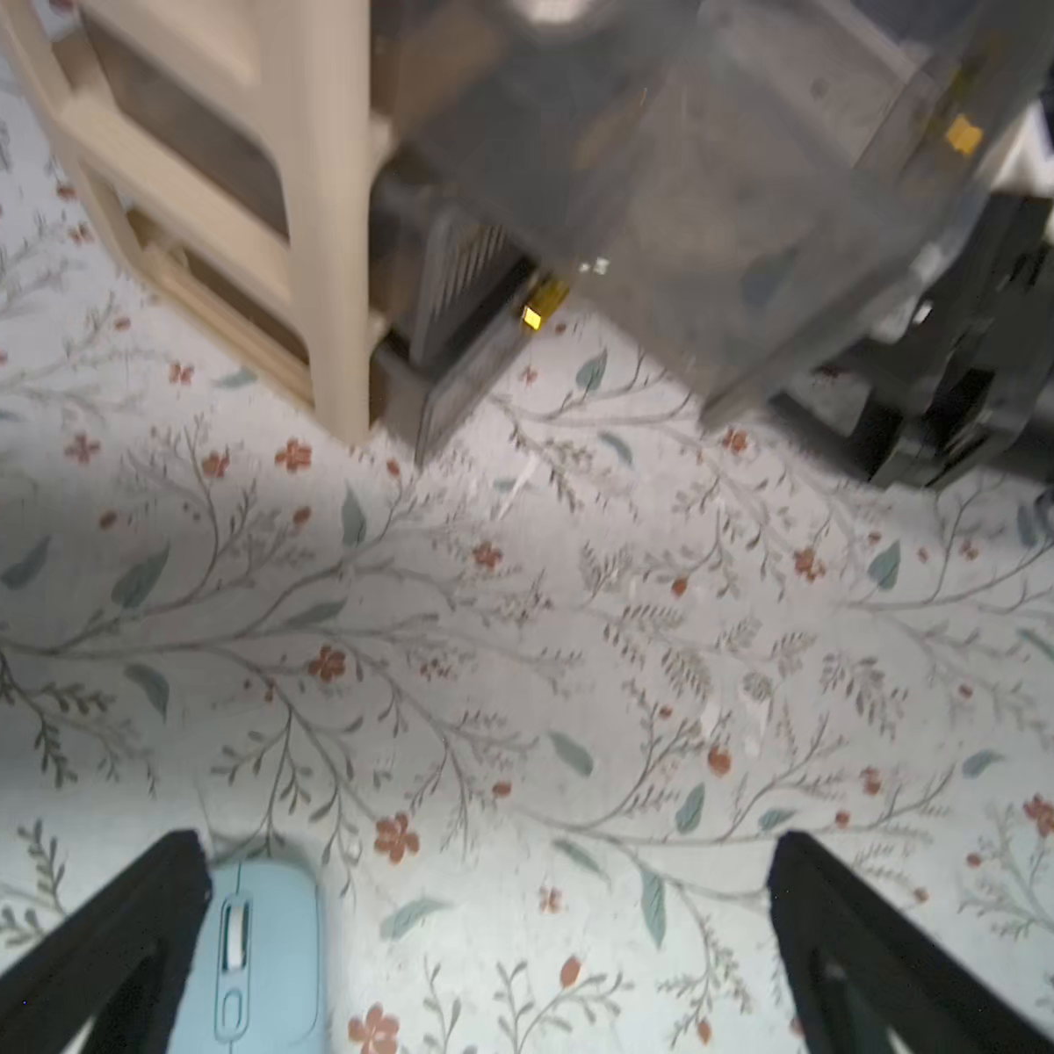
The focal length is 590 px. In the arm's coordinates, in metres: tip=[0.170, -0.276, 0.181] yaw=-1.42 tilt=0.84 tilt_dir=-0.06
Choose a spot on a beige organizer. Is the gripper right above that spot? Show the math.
Beige organizer: pixel (270, 60)
Going straight down, the gripper lands at: (395, 796)
Error right in the picture ≈ -0.049 m
Error up in the picture ≈ 0.150 m
Picture right, in the arm's axes = (cos(yaw), sin(yaw)) = (cos(-1.42), sin(-1.42)) = (0.150, -0.989)
Picture up, in the arm's axes = (-sin(yaw), cos(yaw)) = (0.989, 0.150)
Move = error right * picture right + error up * picture up = -0.049 * (0.150, -0.989) + 0.150 * (0.989, 0.150) = (0.141, 0.071) m
Goal = tip + move = (0.170, -0.276) + (0.141, 0.071) = (0.311, -0.205) m
Length of the move = sqrt(0.141^2 + 0.071^2) = 0.158 m
Lined up (within 0.02 m)? 0.158 >= 0.02, so no
